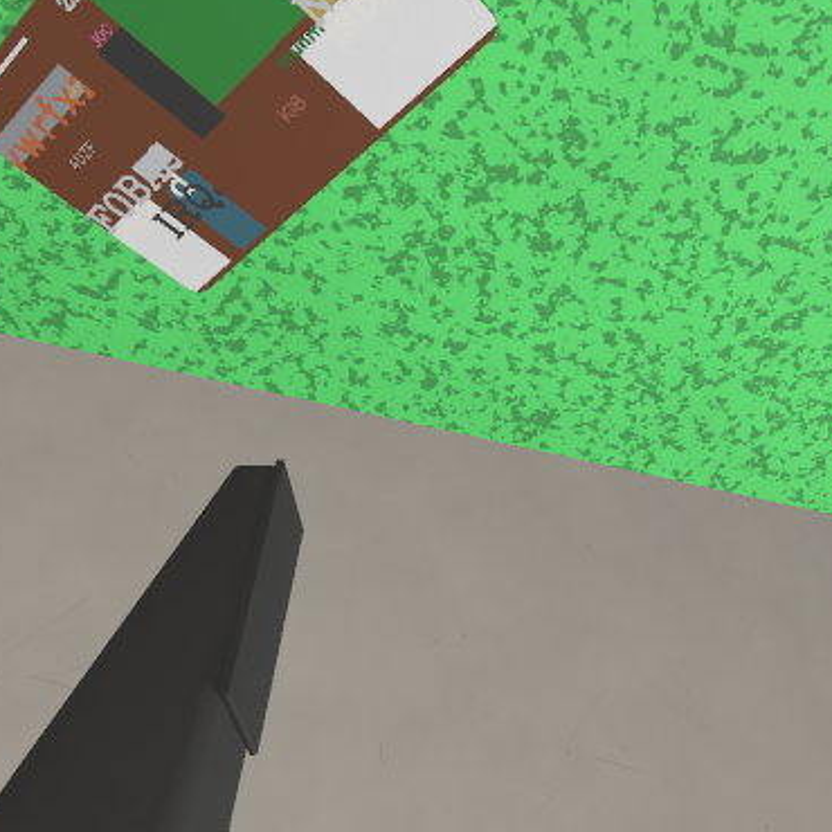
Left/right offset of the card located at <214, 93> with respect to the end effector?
0.065 meters left.
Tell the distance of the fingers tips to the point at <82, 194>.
~0.115 meters.
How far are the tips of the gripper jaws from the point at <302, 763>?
~0.419 meters.
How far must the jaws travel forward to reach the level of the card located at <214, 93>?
~0.064 meters.
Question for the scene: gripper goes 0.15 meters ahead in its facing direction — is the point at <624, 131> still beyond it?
No.
